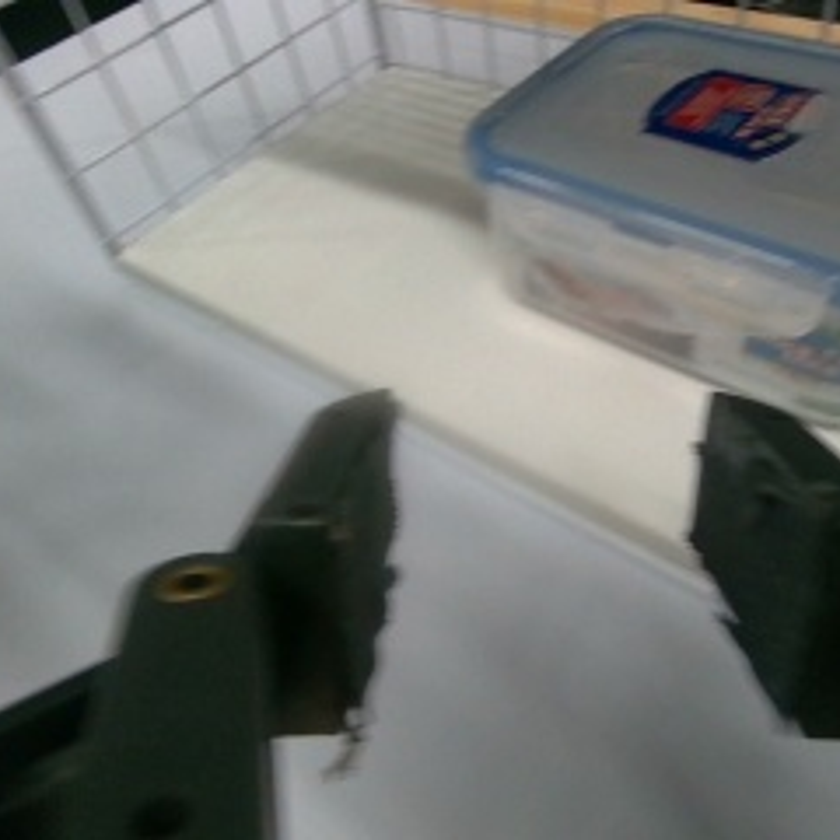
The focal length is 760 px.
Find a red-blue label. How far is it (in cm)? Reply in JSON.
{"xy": [726, 113], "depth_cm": 18.6}
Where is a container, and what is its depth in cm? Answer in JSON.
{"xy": [768, 194], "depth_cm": 16.4}
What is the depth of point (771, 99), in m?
0.187
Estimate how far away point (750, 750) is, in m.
0.153
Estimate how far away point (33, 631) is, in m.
0.192
